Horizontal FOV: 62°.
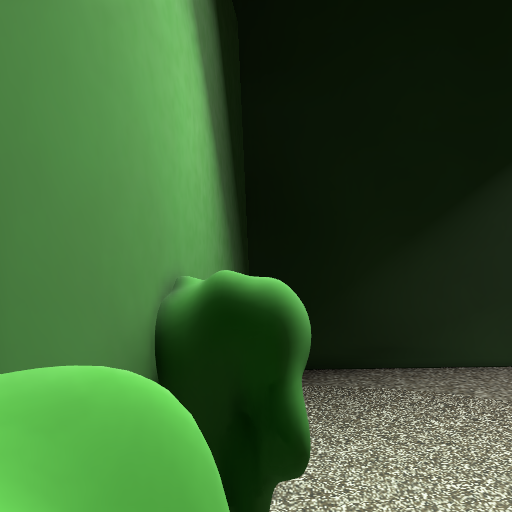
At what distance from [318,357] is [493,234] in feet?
3.595

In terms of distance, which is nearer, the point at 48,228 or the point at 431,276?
the point at 48,228

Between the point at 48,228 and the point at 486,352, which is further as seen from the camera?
the point at 486,352

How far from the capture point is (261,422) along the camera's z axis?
0.738 m

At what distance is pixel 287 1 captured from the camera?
218.2cm

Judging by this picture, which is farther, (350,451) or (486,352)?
(486,352)

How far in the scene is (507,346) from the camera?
2202 mm

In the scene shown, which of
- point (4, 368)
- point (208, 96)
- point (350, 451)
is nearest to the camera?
point (4, 368)

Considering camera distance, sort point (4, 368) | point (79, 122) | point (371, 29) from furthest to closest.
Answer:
point (371, 29) > point (79, 122) > point (4, 368)

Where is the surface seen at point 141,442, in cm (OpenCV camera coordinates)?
(-6.8, 11.2, 25.6)

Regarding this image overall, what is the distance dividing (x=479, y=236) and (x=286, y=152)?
1.076 metres

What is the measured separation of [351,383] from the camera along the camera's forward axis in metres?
2.080

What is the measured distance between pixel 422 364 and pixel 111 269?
2082mm

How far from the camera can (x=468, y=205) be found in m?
2.172

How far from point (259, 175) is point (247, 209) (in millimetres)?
189

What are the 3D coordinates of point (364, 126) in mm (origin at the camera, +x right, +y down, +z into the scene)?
(556, -664, 2190)

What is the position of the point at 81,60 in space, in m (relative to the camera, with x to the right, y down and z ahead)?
(-0.196, -0.219, 0.479)

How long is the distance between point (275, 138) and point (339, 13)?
2.286ft

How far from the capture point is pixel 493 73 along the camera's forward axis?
2122 millimetres

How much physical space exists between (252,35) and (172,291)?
1.871 meters

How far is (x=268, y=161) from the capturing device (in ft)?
7.359

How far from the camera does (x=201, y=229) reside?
3.537ft

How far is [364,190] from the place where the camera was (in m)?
2.211
